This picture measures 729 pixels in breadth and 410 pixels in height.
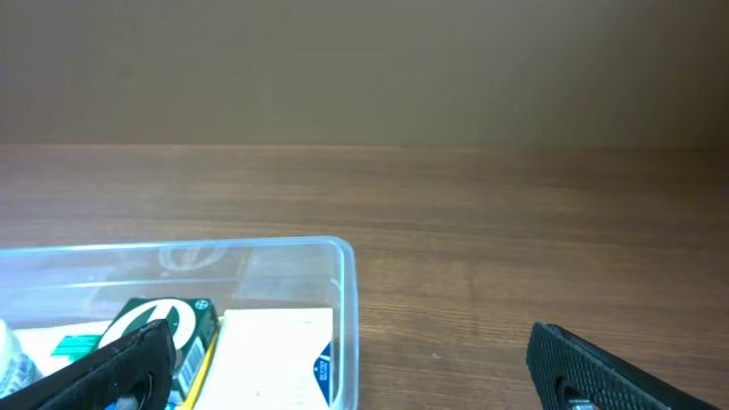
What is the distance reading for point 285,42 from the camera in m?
0.549

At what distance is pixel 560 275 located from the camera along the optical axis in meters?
0.358

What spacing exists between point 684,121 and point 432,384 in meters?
0.592

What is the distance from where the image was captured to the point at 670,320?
308 mm

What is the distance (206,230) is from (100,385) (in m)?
0.395

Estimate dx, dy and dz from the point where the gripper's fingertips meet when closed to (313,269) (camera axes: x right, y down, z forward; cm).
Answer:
(-3.4, 1.3, 17.3)

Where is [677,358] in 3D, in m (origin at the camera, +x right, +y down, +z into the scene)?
(0.241, 0.118, 0.279)

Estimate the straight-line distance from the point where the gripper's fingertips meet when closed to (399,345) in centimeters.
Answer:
21.9

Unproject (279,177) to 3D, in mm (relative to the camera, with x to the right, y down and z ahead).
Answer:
(-120, -39, 544)

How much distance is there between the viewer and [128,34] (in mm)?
562

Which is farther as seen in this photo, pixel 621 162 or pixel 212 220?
pixel 621 162

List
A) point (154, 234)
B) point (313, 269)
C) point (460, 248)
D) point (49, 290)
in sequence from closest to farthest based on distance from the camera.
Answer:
point (313, 269)
point (49, 290)
point (460, 248)
point (154, 234)

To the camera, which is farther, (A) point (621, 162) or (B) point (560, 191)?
(A) point (621, 162)

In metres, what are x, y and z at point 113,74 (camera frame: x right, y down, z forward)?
(-0.406, -0.211, 0.599)

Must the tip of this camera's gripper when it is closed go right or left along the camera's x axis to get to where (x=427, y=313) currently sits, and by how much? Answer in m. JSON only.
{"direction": "right", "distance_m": 0.058}

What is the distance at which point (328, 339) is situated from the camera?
0.249 metres

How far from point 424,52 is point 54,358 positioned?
1.746 feet

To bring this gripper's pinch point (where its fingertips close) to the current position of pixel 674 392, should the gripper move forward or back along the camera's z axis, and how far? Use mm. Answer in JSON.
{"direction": "back", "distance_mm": 35}

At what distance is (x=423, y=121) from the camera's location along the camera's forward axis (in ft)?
1.962

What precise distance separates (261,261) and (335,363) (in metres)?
0.087

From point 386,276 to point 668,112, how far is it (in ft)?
1.726

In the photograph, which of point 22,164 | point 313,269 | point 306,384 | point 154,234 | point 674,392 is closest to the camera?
point 674,392

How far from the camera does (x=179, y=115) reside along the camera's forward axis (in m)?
0.630

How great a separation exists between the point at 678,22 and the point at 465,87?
0.282 meters

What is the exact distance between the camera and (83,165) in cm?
59.8

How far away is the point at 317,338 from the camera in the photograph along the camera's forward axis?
25.2 centimetres

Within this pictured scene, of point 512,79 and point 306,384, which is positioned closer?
point 306,384
